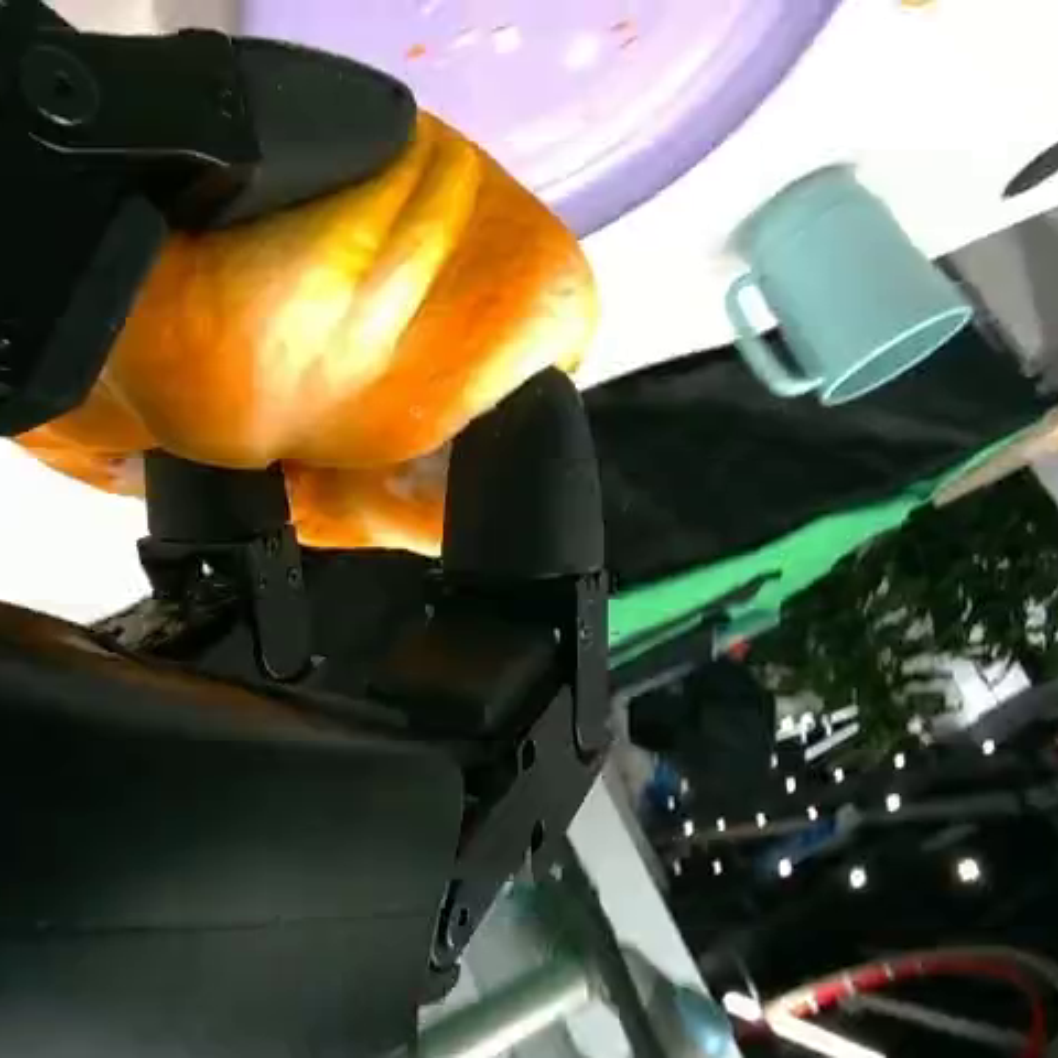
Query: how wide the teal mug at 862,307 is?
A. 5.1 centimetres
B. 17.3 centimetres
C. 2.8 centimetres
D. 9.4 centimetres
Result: D
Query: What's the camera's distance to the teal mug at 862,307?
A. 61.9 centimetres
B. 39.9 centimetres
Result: B
